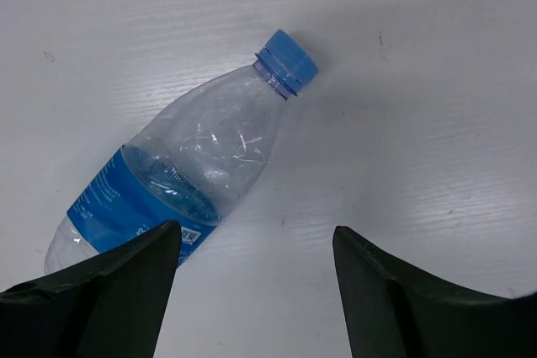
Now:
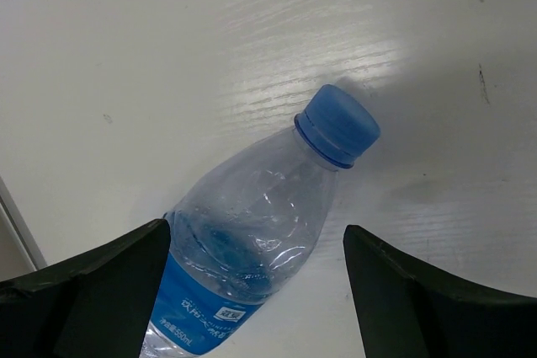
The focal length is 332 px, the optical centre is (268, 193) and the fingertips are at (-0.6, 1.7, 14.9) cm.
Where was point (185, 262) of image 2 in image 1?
[150, 182]
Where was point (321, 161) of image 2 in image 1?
[280, 88]
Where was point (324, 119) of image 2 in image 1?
[283, 53]
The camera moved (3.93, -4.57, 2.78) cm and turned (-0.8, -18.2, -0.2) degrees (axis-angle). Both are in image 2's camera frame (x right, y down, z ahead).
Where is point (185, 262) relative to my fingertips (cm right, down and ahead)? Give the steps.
Match in image 1: (150, 182)
Lens distortion: small
Corrected for the turn = (150, 182) rotated by (0.8, 18.2, 0.2) degrees = (260, 178)
Parallax in y = 178 - 262 = -84 px
Pixels from centre = 178 - 193 = -15 px
Depth = (focal length · move down - pixels from centre · move ahead) / parallax = (332 · (-4.57) - (-15) · 2.78) / (-84) = (-1517.24 - (-41.7)) / (-84) = -1475.54 / (-84) = 17.6 cm
Right of the camera = (x - centre x) · depth / focal length = (185 - 268) · 17.6 / 332 = -4.4 cm
Down from the camera = (y - centre y) · depth / focal length = (262 - 193) · 17.6 / 332 = 3.7 cm
Offset = (right, down, depth) - fingertips = (-4.4, 3.7, 17.6) - (-0.6, 1.7, 14.9) = (-3.8, 2.0, 2.7) cm
Between the fingers? no
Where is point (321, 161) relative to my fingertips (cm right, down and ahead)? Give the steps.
Match in image 1: (280, 88)
Lens distortion: small
Corrected for the turn = (280, 88) rotated by (0.8, 18.2, 0.2) degrees = (391, 76)
Parallax in y = 76 - 161 = -85 px
Pixels from centre = 76 - 193 = -117 px
Depth = (focal length · move down - pixels from centre · move ahead) / parallax = (332 · (-4.57) - (-117) · 2.78) / (-85) = (-1517.24 - (-325.26)) / (-85) = -1191.98 / (-85) = 14.0 cm
Right of the camera = (x - centre x) · depth / focal length = (321 - 268) · 14.0 / 332 = 2.2 cm
Down from the camera = (y - centre y) · depth / focal length = (161 - 193) · 14.0 / 332 = -1.3 cm
Offset = (right, down, depth) - fingertips = (2.2, -1.3, 14.0) - (-0.6, 1.7, 14.9) = (2.8, -3.0, -0.9) cm
Between the fingers? no
